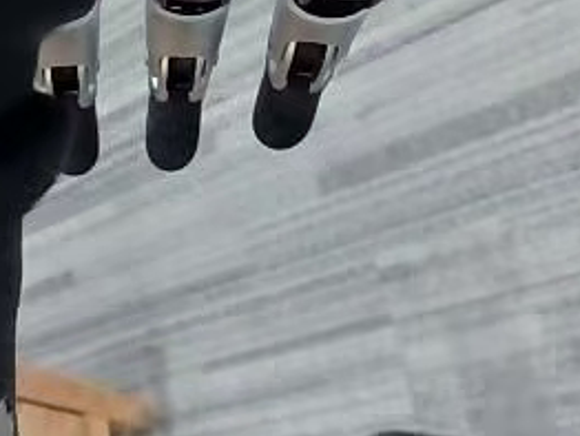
[request] In terms of distance to the camera, which is greater: the surface at 209,388 or the surface at 346,18?
[reply] The surface at 209,388.
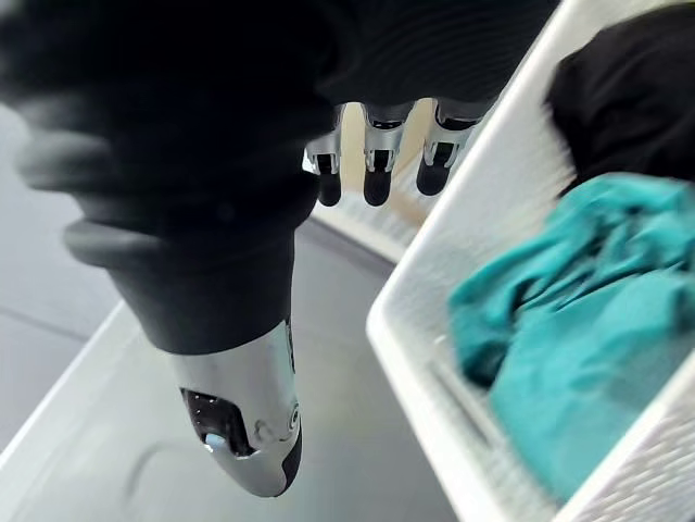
[request] In terms of distance to the camera, which is greater: the surface at 474,332 or the surface at 659,360?
[reply] The surface at 474,332.
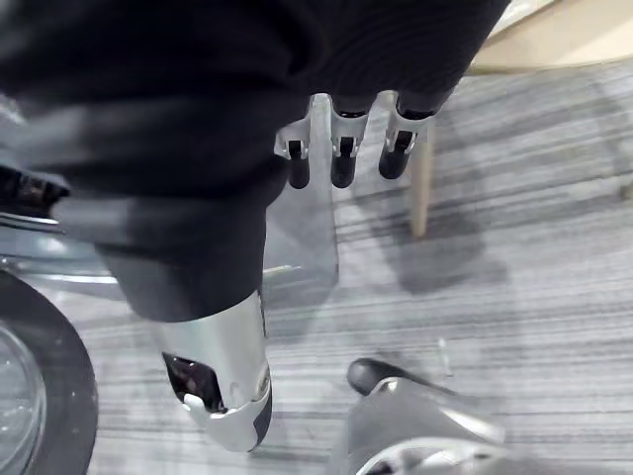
[request] In terms of distance to the camera, which is greater: the surface at 252,391 or the surface at 203,205?
[reply] The surface at 252,391.
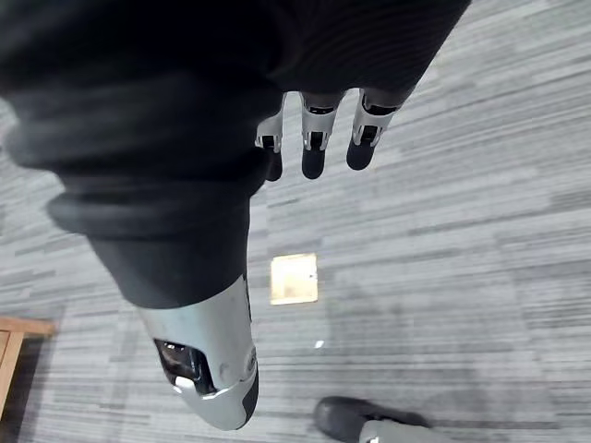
[request] In terms of distance to the camera, which is greater: the surface at 33,234 or the surface at 432,249?
[reply] The surface at 33,234.
